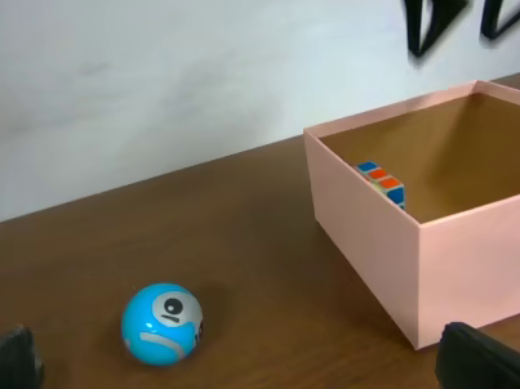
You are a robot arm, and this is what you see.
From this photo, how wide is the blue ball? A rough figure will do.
~56 millimeters.
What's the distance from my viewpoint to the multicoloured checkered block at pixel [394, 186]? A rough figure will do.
~365 millimeters.
